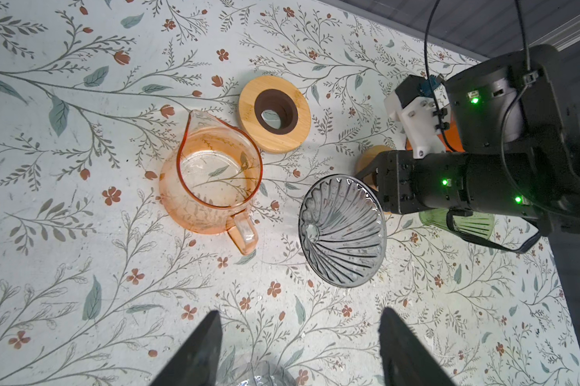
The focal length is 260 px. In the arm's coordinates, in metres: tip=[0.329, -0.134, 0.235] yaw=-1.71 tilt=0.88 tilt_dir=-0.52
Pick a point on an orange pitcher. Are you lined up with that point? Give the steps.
Orange pitcher: at (209, 179)
Spot straight below the gripper: (213, 290)
Error right in the picture: about -0.015 m
Error up in the picture: about 0.114 m
Picture right, in the arm's axes = (cos(yaw), sin(yaw)) = (cos(-1.71), sin(-1.71)) = (-0.139, -0.990)
Picture up, in the arm's axes = (-sin(yaw), cos(yaw)) = (0.990, -0.139)
Move = error right * picture right + error up * picture up = -0.015 * (-0.139, -0.990) + 0.114 * (0.990, -0.139) = (0.115, -0.001) m
Goal = tip + move = (0.329, -0.134) + (0.115, -0.001) = (0.444, -0.135) m
Length of the move = sqrt(0.115^2 + (-0.001)^2) = 0.115 m
Lined up (within 0.02 m)? 0.115 >= 0.02, so no
